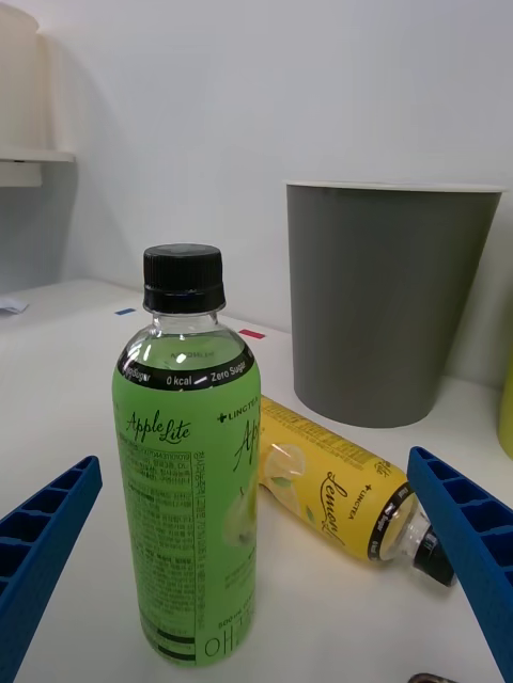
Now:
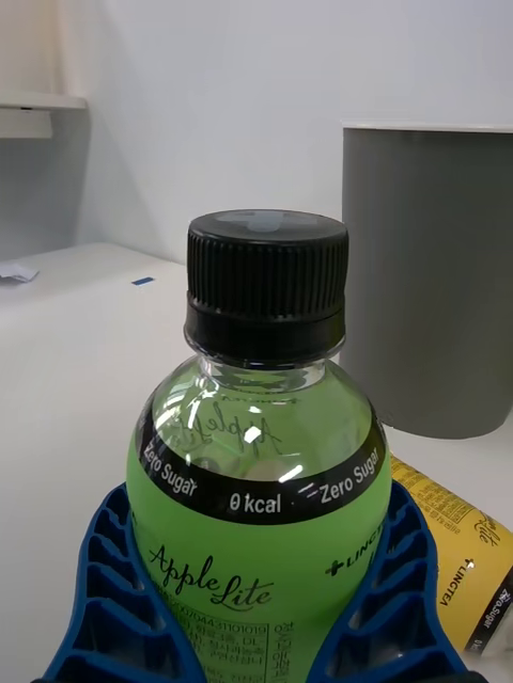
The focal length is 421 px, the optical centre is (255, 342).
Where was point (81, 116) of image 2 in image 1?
[69, 168]
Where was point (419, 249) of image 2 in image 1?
[342, 273]
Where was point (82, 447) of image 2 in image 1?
[77, 441]
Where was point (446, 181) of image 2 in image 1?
[355, 223]
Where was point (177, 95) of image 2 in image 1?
[156, 152]
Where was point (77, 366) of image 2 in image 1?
[69, 381]
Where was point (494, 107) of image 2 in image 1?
[407, 165]
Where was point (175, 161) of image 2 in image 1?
[154, 207]
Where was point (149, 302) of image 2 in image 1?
[130, 328]
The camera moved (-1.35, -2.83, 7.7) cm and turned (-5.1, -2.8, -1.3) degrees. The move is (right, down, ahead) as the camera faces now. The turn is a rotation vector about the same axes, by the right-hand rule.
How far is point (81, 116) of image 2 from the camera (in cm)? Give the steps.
Same point in image 1: (69, 168)
Lens distortion: small
With the camera's turn undone = (69, 168) rotated by (5.1, 2.8, 1.3) degrees = (90, 122)
Disparity in x = 90 − 81 = 9 px, too small to triangulate
Estimated depth ≈ 76.5 cm
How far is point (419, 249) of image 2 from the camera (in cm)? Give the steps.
Same point in image 1: (342, 273)
Lens distortion: small
With the camera's turn undone = (342, 273) rotated by (5.1, 2.8, 1.3) degrees = (368, 235)
Disparity in x = 368 − 419 = -51 px
Pixels from centre = 368 − 255 = 113 px
Depth = (focal length × move right − pixels from centre × move ahead) / disparity = (421 × (-1.35) − 113 × 7.7) / (-51) = (-568.35 − 870.1) / (-51) = -1438.45 / (-51) = 28.2 cm
